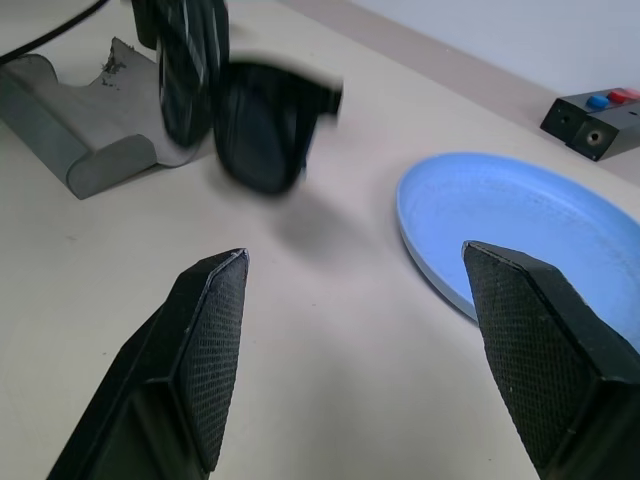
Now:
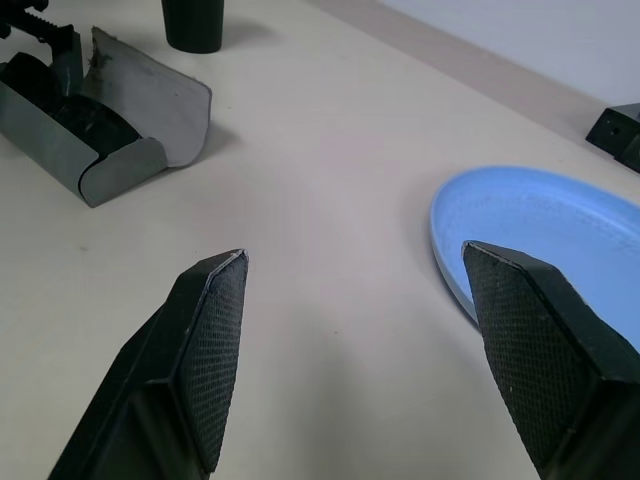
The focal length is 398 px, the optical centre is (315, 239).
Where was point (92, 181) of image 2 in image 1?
[81, 174]
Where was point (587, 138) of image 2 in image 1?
[541, 126]
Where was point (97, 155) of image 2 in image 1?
[86, 149]
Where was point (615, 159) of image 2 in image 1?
[566, 145]
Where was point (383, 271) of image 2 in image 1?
[356, 250]
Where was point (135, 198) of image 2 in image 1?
[122, 191]
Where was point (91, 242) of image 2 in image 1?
[83, 232]
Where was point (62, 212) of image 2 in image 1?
[52, 206]
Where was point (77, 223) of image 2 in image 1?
[68, 215]
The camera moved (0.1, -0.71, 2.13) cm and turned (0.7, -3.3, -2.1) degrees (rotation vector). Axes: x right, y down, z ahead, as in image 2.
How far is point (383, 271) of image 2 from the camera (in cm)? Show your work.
In image 1: (356, 250)
Lens distortion: small
Corrected for the turn = (356, 250) rotated by (-0.7, 3.3, 2.1) degrees = (379, 257)
Parallax in y = 257 − 271 = -14 px
Pixels from centre = 257 − 239 = 18 px
Depth = (focal length × move down − pixels from centre × move ahead) ÷ parallax = (398 × (-0.71) − 18 × 2.13) ÷ (-14) = (-282.58 − 38.34) ÷ (-14) = -320.92 ÷ (-14) = 22.9 cm
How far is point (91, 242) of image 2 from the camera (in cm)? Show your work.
In image 1: (83, 232)
Lens distortion: small
Corrected for the turn = (83, 232) rotated by (-0.7, 3.3, 2.1) degrees = (113, 229)
Parallax in x = 113 − 91 = 22 px
Pixels from centre = 113 − 315 = -202 px
Depth = (focal length × move right − pixels from centre × move ahead) ÷ parallax = (398 × 0.1 − (-202) × 2.13) ÷ 22 = (39.8 − (-430.26)) ÷ 22 = 470.06 ÷ 22 = 21.4 cm
